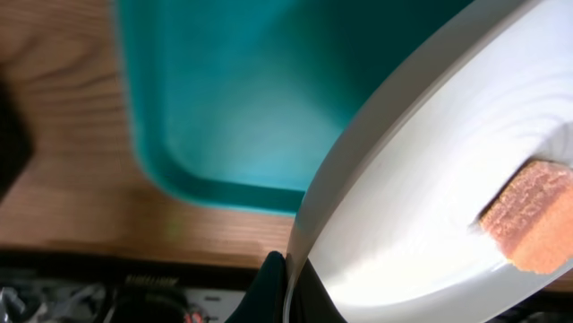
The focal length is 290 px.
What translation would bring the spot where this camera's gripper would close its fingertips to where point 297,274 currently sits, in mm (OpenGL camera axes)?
(4, 5, 21)

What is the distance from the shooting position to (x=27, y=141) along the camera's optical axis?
19.0 cm

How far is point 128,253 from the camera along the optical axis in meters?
0.274

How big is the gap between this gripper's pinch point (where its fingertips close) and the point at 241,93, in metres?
0.113

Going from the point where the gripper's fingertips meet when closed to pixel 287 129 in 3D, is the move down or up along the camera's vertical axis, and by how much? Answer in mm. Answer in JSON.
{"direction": "up", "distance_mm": 55}

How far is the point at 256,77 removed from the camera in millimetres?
170

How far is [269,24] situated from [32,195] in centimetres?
22.6

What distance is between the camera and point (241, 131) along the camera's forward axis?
0.192 metres

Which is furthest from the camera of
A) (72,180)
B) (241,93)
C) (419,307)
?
(72,180)

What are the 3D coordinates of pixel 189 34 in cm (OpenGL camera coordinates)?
(-5.2, 6.8, -15.4)

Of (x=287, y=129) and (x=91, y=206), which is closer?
(x=287, y=129)

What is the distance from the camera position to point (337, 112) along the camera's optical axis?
0.185m

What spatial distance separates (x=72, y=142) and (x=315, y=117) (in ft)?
0.544

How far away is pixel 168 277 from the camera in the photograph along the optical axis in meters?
0.266

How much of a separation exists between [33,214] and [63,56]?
0.154 m

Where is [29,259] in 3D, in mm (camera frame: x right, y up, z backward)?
(-234, -88, -261)

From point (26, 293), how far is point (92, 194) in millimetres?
138

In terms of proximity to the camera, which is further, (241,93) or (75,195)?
(75,195)

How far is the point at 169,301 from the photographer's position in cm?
26.3

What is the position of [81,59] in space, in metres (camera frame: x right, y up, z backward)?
(-0.117, 0.058, -0.163)

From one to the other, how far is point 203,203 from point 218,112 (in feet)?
0.217

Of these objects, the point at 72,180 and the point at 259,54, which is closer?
the point at 259,54

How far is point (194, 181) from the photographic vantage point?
21.0 cm

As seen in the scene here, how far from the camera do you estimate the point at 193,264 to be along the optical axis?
28.8cm

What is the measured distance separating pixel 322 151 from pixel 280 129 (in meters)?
0.034

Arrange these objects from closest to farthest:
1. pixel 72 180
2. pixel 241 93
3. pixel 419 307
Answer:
pixel 419 307, pixel 241 93, pixel 72 180

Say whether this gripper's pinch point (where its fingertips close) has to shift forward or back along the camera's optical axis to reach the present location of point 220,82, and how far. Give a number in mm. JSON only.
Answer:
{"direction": "forward", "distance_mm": 76}
